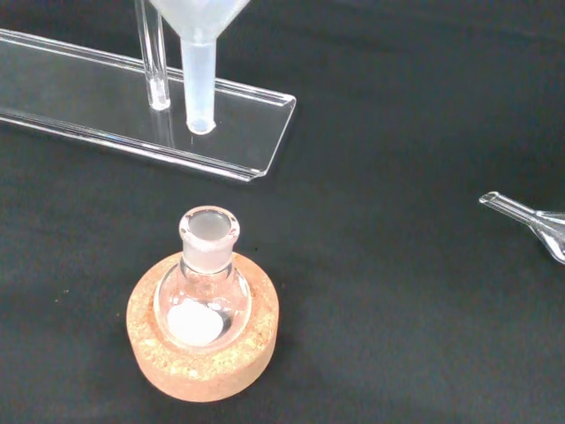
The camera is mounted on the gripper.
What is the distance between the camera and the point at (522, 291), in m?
approximately 0.341 metres

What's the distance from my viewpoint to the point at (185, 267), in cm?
approximately 25.1 centimetres

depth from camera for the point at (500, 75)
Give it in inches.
approximately 19.6 inches

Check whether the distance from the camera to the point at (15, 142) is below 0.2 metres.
no

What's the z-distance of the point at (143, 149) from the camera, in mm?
approximately 396 millimetres

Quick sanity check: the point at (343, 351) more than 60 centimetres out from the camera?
no

